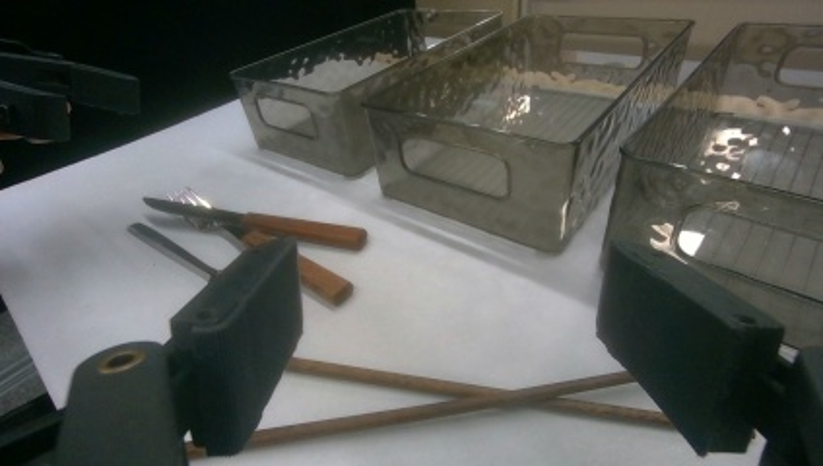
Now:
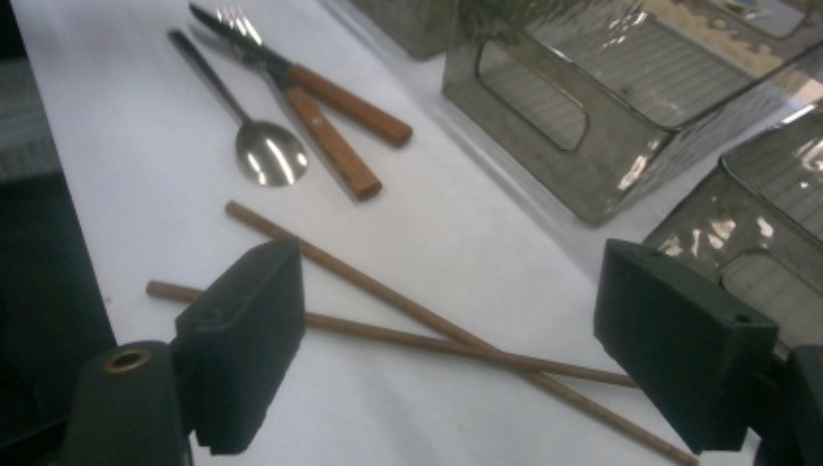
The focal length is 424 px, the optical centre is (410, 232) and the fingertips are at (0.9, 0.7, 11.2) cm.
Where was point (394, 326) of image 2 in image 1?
[401, 405]
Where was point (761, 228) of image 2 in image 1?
[682, 188]
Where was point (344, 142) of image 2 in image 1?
[308, 261]
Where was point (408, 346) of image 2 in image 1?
[423, 419]
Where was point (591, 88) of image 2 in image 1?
[498, 136]
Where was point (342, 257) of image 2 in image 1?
[334, 360]
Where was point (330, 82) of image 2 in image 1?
[282, 217]
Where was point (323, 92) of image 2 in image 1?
[277, 227]
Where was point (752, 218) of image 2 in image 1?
[670, 183]
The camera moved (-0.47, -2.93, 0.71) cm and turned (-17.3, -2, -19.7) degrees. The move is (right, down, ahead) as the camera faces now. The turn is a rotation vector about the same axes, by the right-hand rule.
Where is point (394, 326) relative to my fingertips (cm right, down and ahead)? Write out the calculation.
In image 1: (401, 405)
Lens distortion: small
Without the rotation = (401, 405) rotated by (17.3, 2, 19.7) degrees = (383, 261)
Shift in y = 261 − 326 = -65 px
Pixels from centre = 261 − 232 = 29 px
Depth = (focal length × move down − pixels from centre × move ahead) ÷ shift = (424 × (-2.93) − 29 × 0.71) ÷ (-65) = (-1242.32 − 20.59) ÷ (-65) = -1262.91 ÷ (-65) = 19.4 cm
Right of the camera = (x − centre x) × depth ÷ focal length = (394 − 410) × 19.4 ÷ 424 = -0.7 cm
Down from the camera = (y − centre y) × depth ÷ focal length = (326 − 232) × 19.4 ÷ 424 = 4.3 cm
From the fingertips = (right, down, depth) − fingertips = (-0.7, 4.3, 19.4) − (0.9, 0.7, 11.2) = (-1.6, 3.6, 8.2) cm
Would closing now pinch that exact spot? no
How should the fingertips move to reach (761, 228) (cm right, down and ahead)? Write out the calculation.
In image 1: (682, 188)
Lens distortion: small
Without the rotation = (682, 188) rotated by (17.3, 2, 19.7) degrees = (738, 158)
Shift in y = 158 − 228 = -70 px
Pixels from centre = 158 − 232 = -74 px
Depth = (focal length × move down − pixels from centre × move ahead) ÷ shift = (424 × (-2.93) − (-74) × 0.71) ÷ (-70) = (-1242.32 − (-52.54)) ÷ (-70) = -1189.78 ÷ (-70) = 17.0 cm
Right of the camera ≈ 14.3 cm
Down from the camera ≈ -0.2 cm
From the fingertips = (right, down, depth) − fingertips = (14.3, -0.2, 17.0) − (0.9, 0.7, 11.2) = (13.4, -0.9, 5.8) cm
Would closing now pinch that exact spot? no
